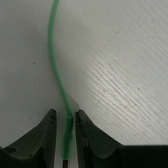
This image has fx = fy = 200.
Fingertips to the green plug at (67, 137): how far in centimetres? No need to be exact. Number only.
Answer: 2
